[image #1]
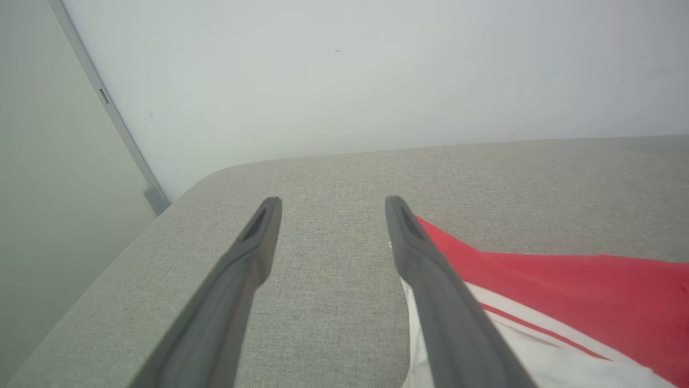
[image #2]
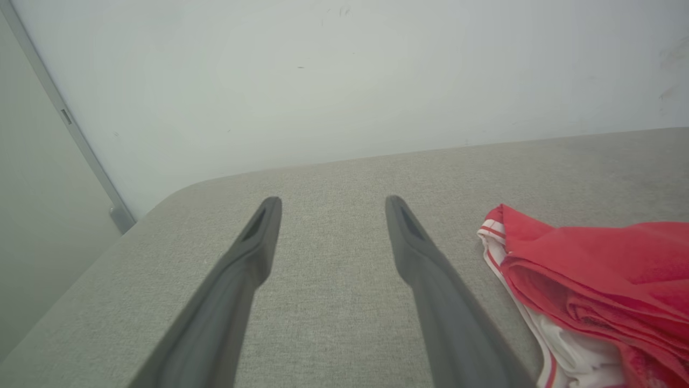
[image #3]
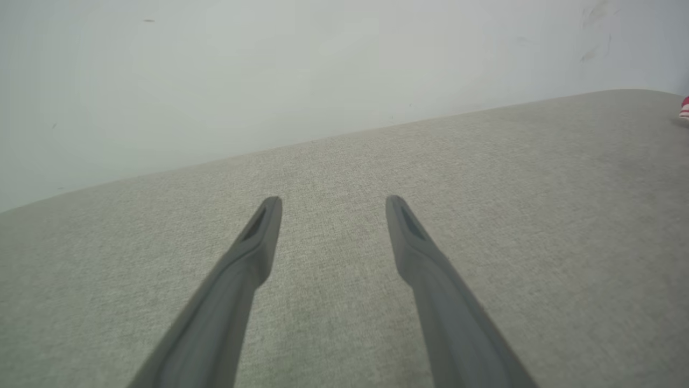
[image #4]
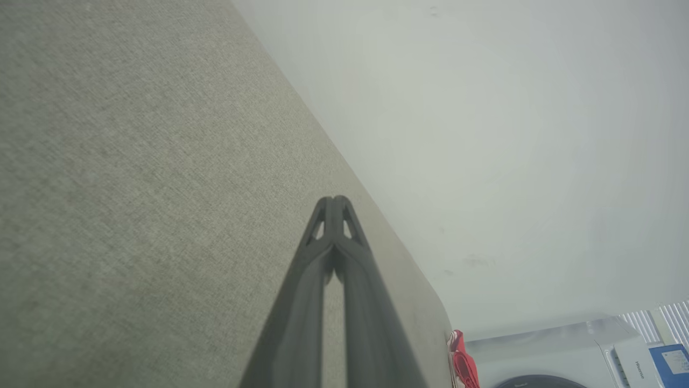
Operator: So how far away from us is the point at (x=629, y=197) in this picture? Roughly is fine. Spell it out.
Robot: sixty-seven centimetres
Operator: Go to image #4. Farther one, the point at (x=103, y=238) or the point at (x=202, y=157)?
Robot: the point at (x=202, y=157)
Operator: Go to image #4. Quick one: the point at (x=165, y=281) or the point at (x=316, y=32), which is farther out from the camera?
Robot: the point at (x=316, y=32)
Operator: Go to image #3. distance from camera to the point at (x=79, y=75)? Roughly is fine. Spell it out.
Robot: thirty-eight centimetres
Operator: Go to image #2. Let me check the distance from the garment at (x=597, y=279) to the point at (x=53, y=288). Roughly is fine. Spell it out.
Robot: ninety-seven centimetres
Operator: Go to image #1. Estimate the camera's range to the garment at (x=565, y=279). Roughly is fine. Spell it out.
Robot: twenty centimetres
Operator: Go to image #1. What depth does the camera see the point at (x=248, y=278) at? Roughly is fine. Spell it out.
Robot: seven centimetres
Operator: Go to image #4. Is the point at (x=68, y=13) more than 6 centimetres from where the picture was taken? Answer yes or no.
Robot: yes
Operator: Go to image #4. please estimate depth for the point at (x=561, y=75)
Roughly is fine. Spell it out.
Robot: fifty-three centimetres
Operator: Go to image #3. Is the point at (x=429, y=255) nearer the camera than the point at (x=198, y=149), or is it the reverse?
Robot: the point at (x=429, y=255)
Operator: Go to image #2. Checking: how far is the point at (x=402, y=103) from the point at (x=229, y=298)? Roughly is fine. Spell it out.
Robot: sixty-one centimetres
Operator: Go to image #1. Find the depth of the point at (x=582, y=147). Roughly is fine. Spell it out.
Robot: thirty-nine centimetres
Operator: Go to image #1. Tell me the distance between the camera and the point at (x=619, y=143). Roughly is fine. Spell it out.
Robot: thirty-eight centimetres
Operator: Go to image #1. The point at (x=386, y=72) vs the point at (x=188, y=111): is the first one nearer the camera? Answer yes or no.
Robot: yes
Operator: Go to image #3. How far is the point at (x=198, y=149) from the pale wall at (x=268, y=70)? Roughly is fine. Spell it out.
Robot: nineteen centimetres
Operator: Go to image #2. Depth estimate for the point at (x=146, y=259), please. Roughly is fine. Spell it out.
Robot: thirty-three centimetres
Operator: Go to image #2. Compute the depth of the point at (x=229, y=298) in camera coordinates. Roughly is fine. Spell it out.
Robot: six centimetres
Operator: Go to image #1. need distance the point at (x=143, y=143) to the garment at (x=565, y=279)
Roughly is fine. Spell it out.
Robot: ninety-six centimetres
